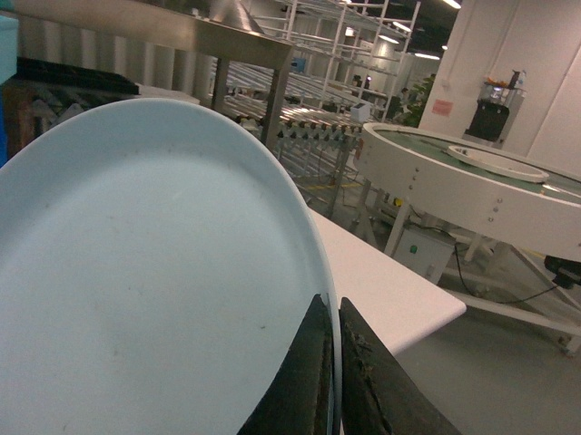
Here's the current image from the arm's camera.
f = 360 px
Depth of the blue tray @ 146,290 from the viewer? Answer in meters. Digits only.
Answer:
0.133
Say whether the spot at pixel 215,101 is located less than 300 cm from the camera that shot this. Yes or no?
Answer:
Yes
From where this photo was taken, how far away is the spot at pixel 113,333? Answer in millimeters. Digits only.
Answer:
131
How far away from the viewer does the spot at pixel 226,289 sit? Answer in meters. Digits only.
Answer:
0.122
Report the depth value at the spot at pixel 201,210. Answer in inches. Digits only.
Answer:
5.3
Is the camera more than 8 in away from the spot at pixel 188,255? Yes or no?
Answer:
No
